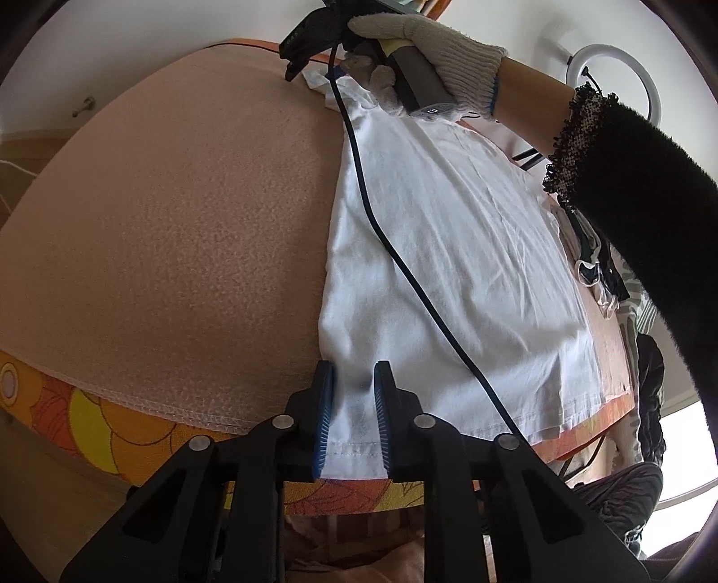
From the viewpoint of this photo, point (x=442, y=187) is 239 millimetres away.
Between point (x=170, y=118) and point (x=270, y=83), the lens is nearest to point (x=170, y=118).
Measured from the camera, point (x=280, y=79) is 234 millimetres away.
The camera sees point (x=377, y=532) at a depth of 367 millimetres.
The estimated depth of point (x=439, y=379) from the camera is 142 millimetres.
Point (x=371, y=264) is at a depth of 158 millimetres.
